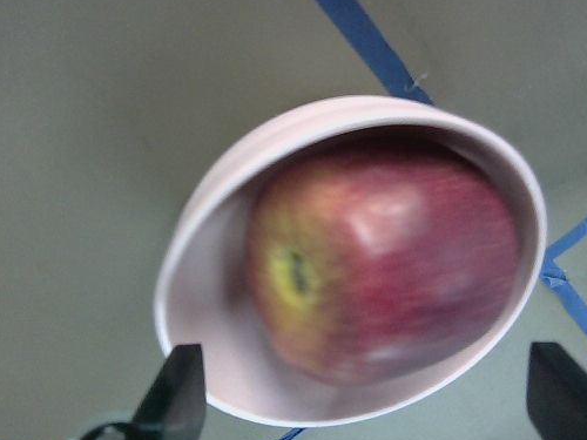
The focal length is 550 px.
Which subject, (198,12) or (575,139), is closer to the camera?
(198,12)

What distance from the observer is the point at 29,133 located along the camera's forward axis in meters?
0.177

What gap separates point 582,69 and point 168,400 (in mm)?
184

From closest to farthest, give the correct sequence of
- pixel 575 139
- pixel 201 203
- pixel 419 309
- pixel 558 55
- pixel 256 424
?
pixel 419 309 < pixel 201 203 < pixel 558 55 < pixel 575 139 < pixel 256 424

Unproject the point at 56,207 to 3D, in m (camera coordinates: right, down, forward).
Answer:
(-0.081, -0.004, 0.192)

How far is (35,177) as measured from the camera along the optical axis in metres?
0.185

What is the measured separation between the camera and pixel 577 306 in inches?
10.94

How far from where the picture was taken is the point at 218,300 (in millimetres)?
204

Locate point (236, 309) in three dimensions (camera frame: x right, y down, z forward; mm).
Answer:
(-21, 34, 208)

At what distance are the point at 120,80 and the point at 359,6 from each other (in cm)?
7.8

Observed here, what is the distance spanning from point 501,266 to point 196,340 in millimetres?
105

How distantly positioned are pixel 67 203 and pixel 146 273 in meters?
0.040

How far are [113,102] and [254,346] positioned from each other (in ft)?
0.322

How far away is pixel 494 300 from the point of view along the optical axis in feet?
0.523

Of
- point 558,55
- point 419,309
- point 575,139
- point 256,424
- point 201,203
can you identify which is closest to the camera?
point 419,309

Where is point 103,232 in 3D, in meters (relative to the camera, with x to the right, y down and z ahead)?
(-0.068, 0.005, 0.201)

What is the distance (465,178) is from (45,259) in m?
0.149

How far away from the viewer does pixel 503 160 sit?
0.634ft

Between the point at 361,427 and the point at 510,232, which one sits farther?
the point at 361,427

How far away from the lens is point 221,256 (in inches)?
7.95

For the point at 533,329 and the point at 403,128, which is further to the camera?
the point at 533,329

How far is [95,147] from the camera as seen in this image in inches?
7.20

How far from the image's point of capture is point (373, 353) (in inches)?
6.13
